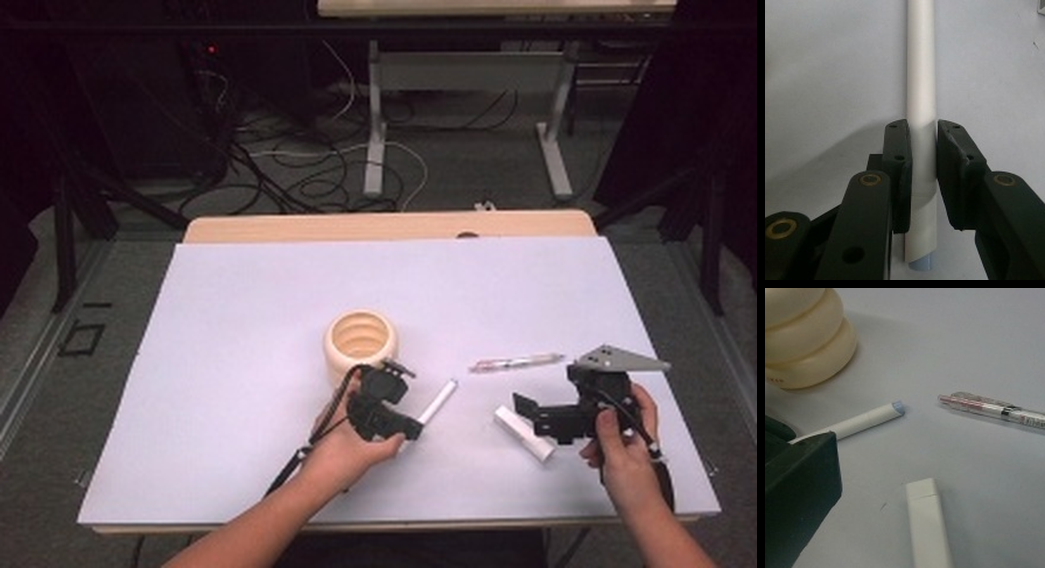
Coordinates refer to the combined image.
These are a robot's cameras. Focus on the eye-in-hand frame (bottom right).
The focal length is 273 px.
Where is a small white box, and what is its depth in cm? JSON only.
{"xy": [929, 523], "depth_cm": 14.7}
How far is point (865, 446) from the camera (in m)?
0.21
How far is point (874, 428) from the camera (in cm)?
22.0
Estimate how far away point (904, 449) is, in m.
0.20
